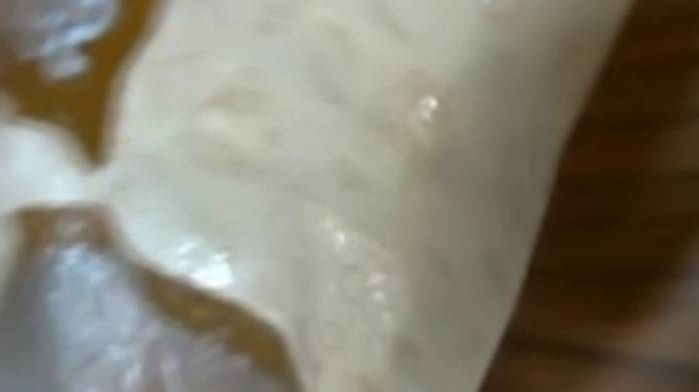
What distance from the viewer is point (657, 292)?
0.127 m

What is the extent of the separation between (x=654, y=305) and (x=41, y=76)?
13.5cm

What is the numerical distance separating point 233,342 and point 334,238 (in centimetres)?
3.0

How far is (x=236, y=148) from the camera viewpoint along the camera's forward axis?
16.2 centimetres

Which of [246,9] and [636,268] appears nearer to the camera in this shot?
[636,268]

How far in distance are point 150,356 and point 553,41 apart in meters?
0.099

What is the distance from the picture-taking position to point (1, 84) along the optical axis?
19.7 cm

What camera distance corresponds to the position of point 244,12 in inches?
6.35

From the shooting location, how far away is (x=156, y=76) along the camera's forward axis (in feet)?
0.565

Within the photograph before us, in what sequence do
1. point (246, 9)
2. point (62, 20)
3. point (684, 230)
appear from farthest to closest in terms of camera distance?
point (62, 20) → point (246, 9) → point (684, 230)

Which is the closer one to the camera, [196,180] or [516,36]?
[516,36]

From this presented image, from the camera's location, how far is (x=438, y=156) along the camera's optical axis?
14.3 cm

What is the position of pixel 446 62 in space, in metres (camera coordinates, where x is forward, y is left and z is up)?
(0.142, -0.016, 0.022)

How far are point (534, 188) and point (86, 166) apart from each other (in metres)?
0.095

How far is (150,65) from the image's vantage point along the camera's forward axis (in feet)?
0.567

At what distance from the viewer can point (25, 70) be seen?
0.630 feet

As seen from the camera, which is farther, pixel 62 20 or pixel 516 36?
pixel 62 20

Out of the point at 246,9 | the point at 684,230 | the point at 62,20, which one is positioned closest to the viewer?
the point at 684,230

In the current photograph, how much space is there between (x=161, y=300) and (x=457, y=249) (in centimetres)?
6.4

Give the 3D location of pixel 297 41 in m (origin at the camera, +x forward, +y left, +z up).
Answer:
(0.155, 0.009, 0.027)

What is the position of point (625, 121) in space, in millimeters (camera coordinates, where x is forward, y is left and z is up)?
(130, -42, 11)

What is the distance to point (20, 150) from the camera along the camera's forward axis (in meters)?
0.192
